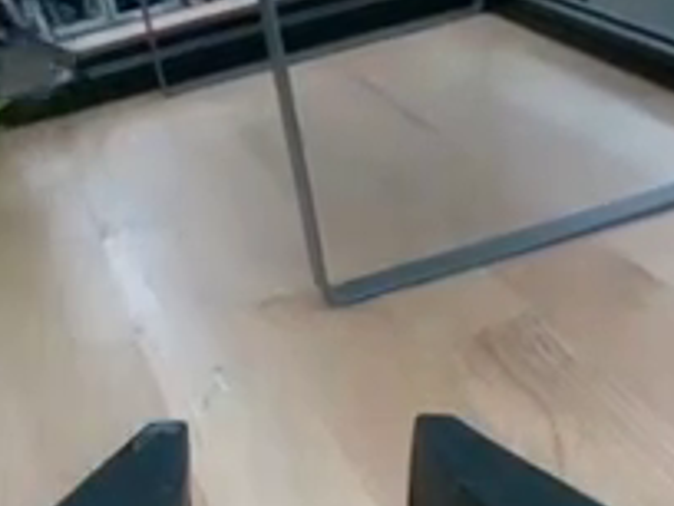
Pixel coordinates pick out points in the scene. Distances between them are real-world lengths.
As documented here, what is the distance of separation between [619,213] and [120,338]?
0.211 m

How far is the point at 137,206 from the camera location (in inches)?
21.26

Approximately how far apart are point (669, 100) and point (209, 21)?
319 mm

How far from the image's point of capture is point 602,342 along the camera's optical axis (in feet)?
1.258

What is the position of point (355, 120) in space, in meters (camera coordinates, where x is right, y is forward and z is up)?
(0.007, 0.596, 0.072)

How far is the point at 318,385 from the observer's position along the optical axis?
1.250 feet

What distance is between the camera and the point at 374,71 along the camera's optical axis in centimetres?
66.4

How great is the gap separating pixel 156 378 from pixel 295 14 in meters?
0.385

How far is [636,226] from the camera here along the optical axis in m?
0.455

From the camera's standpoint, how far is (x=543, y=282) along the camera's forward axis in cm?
42.4

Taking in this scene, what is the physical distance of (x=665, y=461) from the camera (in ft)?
1.072

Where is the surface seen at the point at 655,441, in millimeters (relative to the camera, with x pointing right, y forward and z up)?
(93, 335, -57)

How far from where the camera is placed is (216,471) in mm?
345

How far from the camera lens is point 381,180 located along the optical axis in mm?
525

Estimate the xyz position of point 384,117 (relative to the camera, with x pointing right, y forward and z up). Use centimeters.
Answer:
(2.3, 59.5, 7.4)
